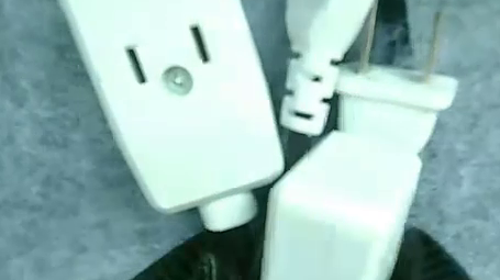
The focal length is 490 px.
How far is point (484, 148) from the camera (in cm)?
11.2
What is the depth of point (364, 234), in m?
0.079
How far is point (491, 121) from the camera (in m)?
0.111
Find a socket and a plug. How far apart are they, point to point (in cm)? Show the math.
Socket: at (173, 70), depth ≈ 8.8 cm
Plug: at (343, 208), depth ≈ 8.0 cm
Difference in the image plane ≈ 3.7 cm
Depth difference = 8.8 - 8.0 = 0.8 cm
Distance = sqrt(difference in the image plane^2 + depth difference^2) = sqrt(3.7^2 + 0.8^2) = 3.8 cm
